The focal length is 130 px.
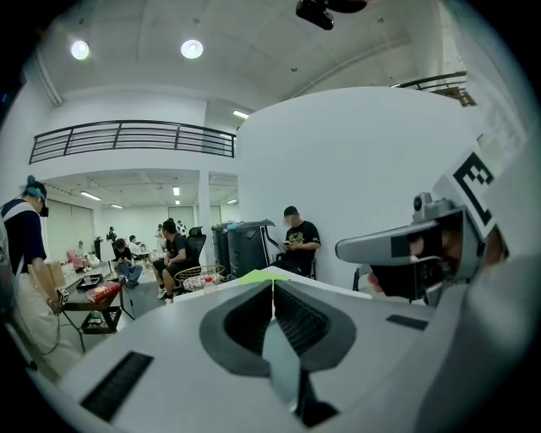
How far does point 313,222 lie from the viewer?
62.24 inches

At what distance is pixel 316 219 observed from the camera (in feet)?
5.055

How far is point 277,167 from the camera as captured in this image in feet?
6.605

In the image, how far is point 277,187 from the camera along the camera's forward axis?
6.681 ft

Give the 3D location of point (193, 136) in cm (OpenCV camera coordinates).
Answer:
(-198.9, -208.0, 266.2)

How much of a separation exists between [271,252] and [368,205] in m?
1.320

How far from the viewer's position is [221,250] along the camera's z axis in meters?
2.196

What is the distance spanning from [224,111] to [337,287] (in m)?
6.183

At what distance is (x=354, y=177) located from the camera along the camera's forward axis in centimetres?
116.6

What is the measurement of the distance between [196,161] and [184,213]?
4420mm

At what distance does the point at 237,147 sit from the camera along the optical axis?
3141mm

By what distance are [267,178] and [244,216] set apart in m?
1.107

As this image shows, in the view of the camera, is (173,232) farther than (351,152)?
Yes

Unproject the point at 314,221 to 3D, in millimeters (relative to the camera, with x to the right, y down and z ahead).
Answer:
(537, 57, 1569)

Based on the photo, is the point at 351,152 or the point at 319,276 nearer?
the point at 351,152

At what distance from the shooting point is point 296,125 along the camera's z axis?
1660 millimetres

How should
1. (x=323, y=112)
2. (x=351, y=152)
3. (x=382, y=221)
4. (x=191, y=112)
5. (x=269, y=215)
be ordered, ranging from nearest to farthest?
(x=382, y=221) → (x=351, y=152) → (x=323, y=112) → (x=269, y=215) → (x=191, y=112)

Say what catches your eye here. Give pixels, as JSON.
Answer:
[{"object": "balcony rail", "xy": [128, 136]}]
